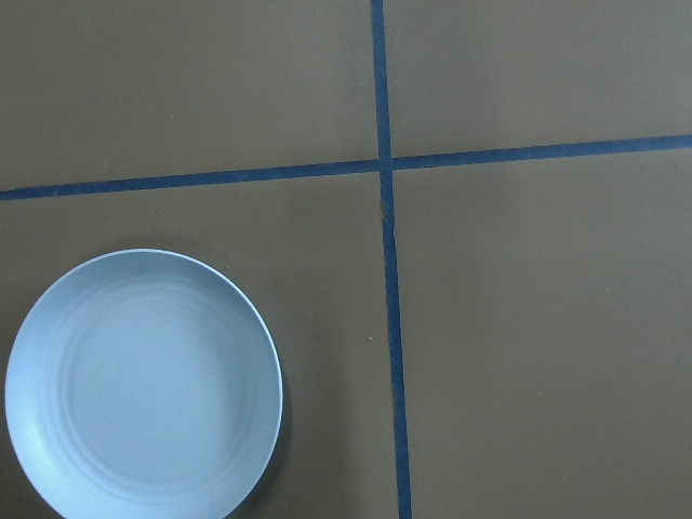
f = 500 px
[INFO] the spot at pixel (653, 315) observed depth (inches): 15
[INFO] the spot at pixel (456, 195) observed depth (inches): 16
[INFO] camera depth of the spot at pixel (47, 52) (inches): 18
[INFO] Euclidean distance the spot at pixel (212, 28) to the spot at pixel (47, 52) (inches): 6
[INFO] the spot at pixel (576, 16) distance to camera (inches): 16
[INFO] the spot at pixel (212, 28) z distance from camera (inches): 17
